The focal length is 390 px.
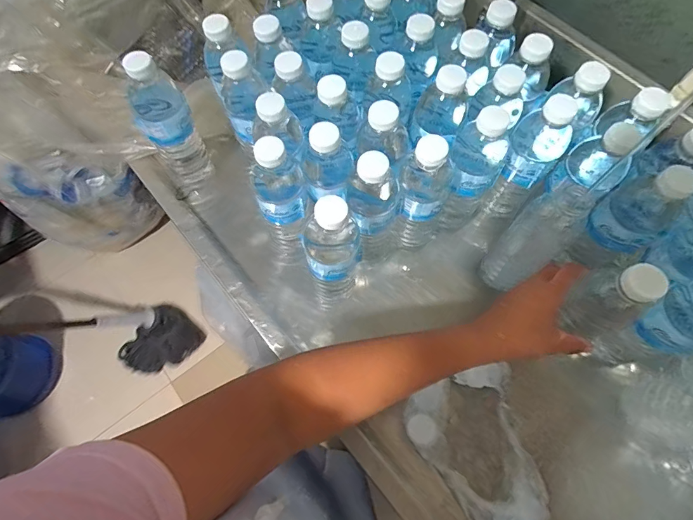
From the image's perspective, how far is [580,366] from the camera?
0.50 metres

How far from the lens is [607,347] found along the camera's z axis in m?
0.50

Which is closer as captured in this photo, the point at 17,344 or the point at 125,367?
the point at 17,344

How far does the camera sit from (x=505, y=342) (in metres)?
0.38

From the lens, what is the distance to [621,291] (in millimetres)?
336

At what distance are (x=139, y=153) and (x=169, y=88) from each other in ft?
0.65

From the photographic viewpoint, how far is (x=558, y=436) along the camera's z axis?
0.47 metres

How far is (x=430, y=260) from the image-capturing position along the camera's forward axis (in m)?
0.56

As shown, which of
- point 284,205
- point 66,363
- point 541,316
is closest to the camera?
point 541,316

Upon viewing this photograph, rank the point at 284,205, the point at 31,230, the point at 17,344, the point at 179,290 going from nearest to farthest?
1. the point at 284,205
2. the point at 17,344
3. the point at 31,230
4. the point at 179,290

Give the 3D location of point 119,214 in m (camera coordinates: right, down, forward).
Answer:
(-0.730, -0.147, 1.246)

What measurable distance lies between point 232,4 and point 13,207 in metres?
0.96

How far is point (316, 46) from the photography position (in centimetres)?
50.1

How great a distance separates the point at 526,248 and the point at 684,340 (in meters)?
0.17

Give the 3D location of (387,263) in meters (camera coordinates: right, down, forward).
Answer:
(0.058, 0.005, 0.560)

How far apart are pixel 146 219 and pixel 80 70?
81.6 centimetres

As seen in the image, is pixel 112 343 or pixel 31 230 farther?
pixel 31 230

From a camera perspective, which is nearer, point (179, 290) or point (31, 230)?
point (31, 230)

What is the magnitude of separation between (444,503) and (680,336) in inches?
11.81

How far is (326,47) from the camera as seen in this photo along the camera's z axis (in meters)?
0.50

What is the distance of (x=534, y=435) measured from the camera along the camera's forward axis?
47.2 centimetres

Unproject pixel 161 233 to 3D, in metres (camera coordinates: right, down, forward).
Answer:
(-0.734, -0.106, 1.544)

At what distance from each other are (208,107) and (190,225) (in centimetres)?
21.4
